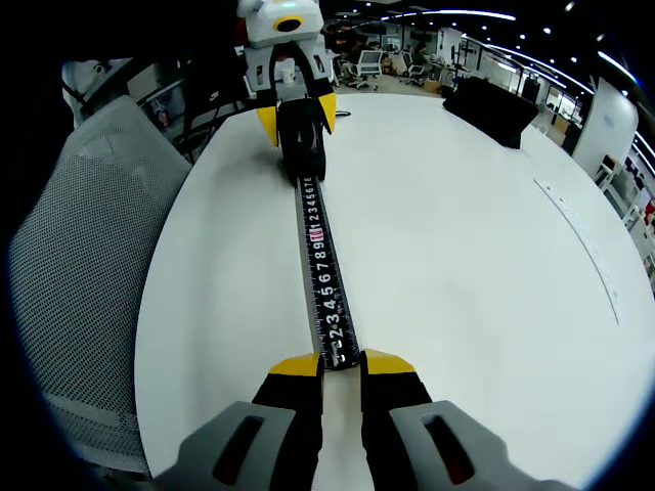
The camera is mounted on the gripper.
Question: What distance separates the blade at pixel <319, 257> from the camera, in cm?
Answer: 16.1 centimetres

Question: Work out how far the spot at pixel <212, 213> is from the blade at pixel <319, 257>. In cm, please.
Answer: 14.7 centimetres

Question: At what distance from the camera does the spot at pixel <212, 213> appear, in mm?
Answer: 216 millimetres

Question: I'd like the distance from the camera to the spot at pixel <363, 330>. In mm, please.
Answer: 138 millimetres

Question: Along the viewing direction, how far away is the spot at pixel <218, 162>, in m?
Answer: 0.290 metres

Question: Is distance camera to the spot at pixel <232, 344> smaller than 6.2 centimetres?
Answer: no

